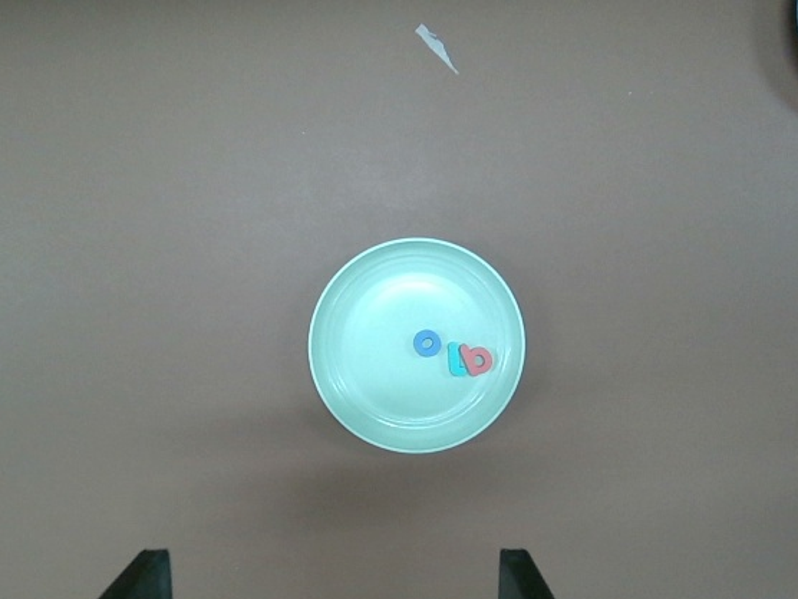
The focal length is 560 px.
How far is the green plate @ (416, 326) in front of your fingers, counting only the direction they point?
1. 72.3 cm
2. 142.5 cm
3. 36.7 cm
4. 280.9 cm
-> 3.
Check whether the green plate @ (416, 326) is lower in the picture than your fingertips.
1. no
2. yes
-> 1.
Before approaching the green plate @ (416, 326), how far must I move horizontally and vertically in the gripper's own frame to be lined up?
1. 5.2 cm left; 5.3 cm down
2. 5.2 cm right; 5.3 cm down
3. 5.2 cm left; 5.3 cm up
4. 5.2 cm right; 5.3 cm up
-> 4.
